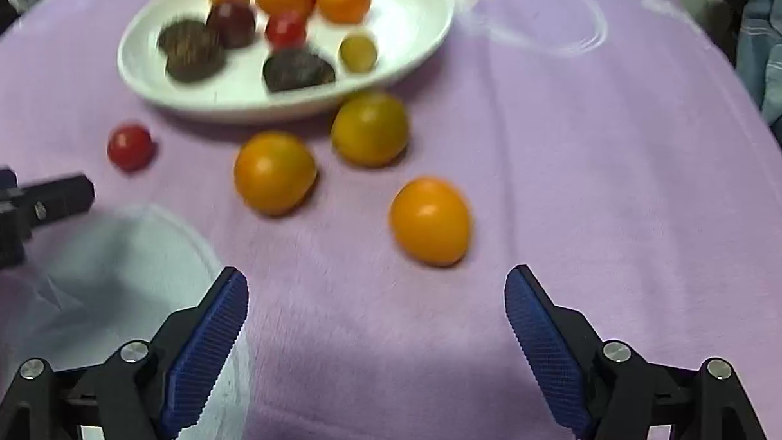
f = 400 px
In a horizontally flipped copy of this image, which side of the red tomato located at (130, 145) would the orange located at (431, 220) be on, left or right?
Answer:
Left
With x set to the orange located at (431, 220)'s center column, would img[:, x:] contain the dark brown wrinkled fruit located at (291, 69)'s center?
Answer:
No
If the hand sits mid-frame, which side of it, left or right, has more room to spare because of the red tomato located at (130, 145)?
Answer:
Right
